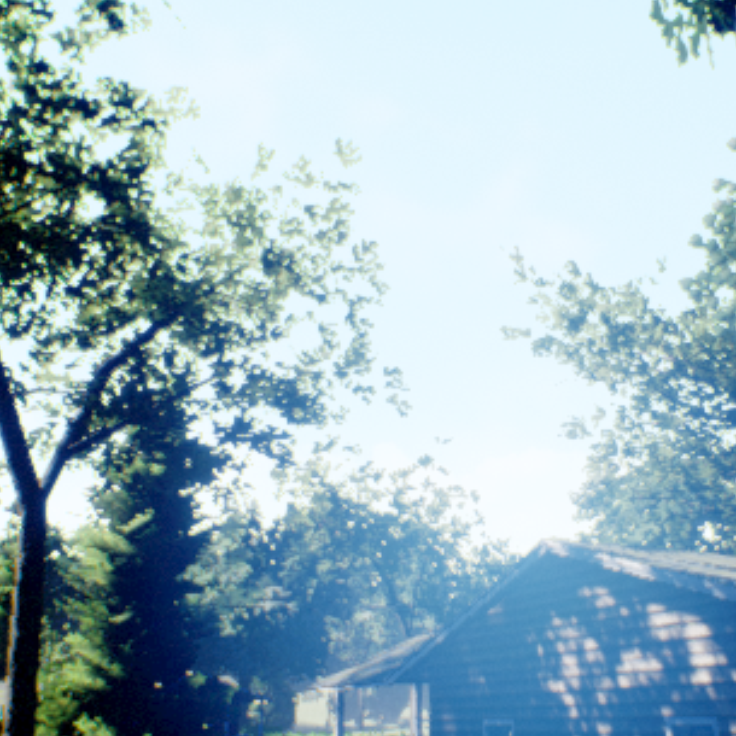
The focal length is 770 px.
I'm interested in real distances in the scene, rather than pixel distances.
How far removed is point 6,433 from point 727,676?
15.4 metres

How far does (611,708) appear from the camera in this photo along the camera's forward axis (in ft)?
40.0

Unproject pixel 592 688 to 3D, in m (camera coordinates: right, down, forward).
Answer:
(3.99, 5.71, 12.70)

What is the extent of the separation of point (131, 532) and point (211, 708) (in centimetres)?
701

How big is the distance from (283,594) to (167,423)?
5596cm

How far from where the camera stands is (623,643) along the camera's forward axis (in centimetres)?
1227

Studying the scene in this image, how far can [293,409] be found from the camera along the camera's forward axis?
22.1 m

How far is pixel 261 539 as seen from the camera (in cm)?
7982

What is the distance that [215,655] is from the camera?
236ft

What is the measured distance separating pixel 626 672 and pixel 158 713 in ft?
70.9

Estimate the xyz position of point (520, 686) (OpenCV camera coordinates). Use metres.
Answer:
(3.04, 6.34, 14.44)

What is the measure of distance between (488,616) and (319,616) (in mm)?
66168

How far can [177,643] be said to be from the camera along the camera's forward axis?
28541 mm

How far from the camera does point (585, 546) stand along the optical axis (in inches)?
522

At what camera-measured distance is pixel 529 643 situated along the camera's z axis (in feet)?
47.4

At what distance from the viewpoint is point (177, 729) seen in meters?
27.1

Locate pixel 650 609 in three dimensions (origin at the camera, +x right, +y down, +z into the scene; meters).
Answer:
(4.72, 4.05, 11.91)
